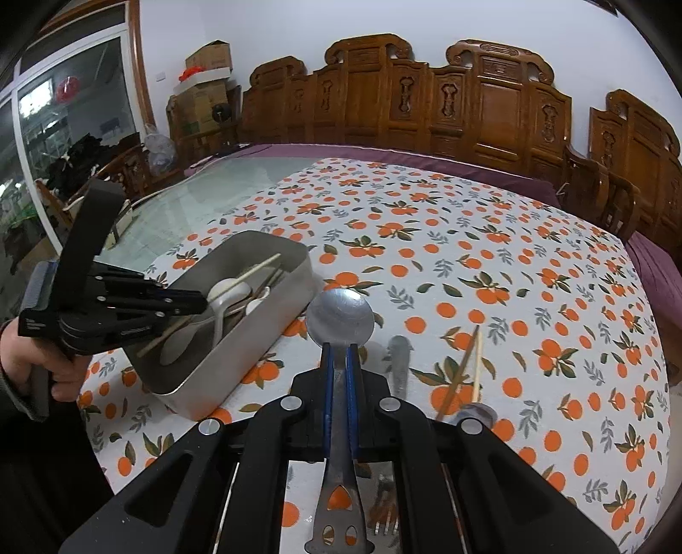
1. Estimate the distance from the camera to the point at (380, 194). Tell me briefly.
487 millimetres.
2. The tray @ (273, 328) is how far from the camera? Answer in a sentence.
I'd estimate 242 millimetres.
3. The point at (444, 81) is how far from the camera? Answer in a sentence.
The depth is 877 millimetres.
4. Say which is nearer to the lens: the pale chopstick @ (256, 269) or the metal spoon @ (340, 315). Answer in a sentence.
The metal spoon is closer.
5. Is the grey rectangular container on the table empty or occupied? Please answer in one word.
Occupied
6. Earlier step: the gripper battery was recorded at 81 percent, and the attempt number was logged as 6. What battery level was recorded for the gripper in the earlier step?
81 percent
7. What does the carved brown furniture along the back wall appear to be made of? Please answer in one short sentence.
The carved furniture appears to be made of wood.
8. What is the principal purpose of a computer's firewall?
Filtering network traffic
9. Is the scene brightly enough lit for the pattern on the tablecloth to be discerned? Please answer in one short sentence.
Yes, the lighting is sufficient for the tablecloth's pattern to be seen clearly.
